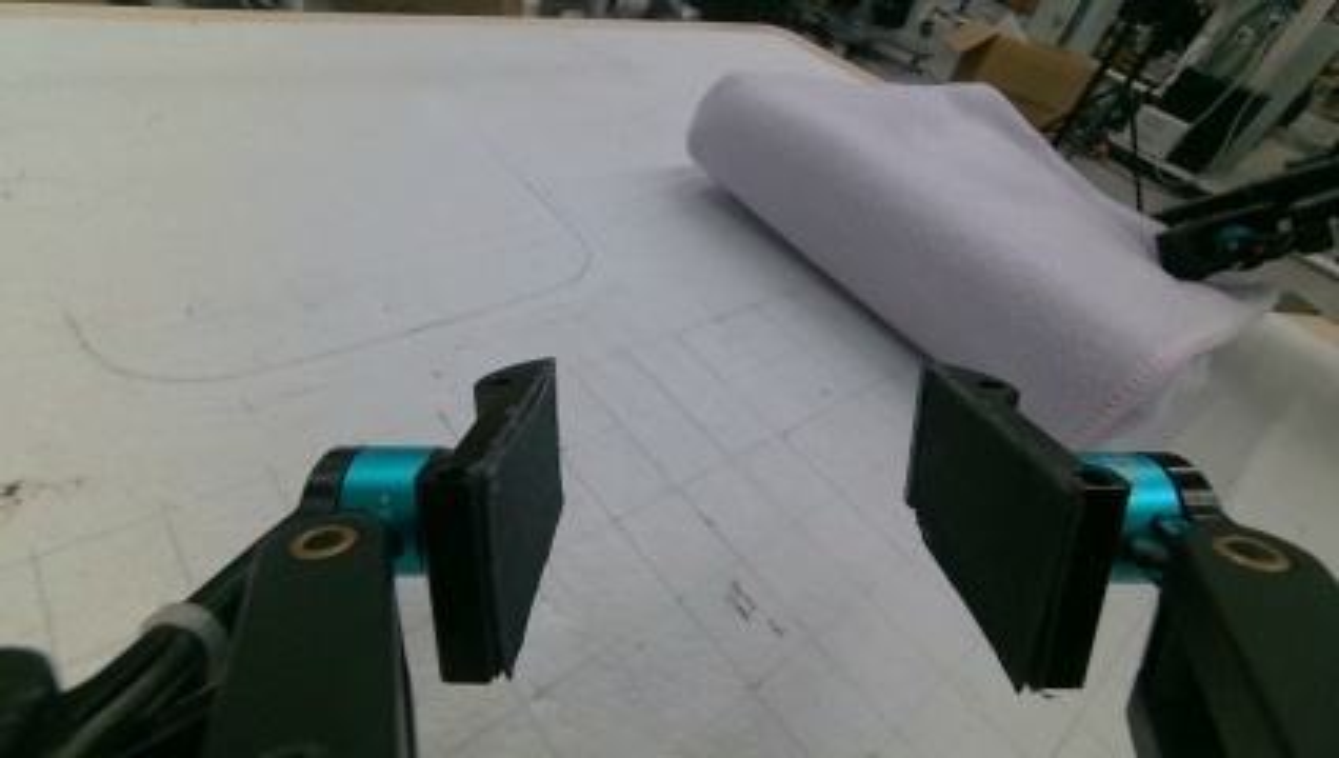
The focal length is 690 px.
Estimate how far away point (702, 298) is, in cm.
23.7
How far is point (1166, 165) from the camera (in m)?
2.75
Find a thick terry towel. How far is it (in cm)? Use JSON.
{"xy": [907, 181], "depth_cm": 23.6}
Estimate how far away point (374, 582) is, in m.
0.06
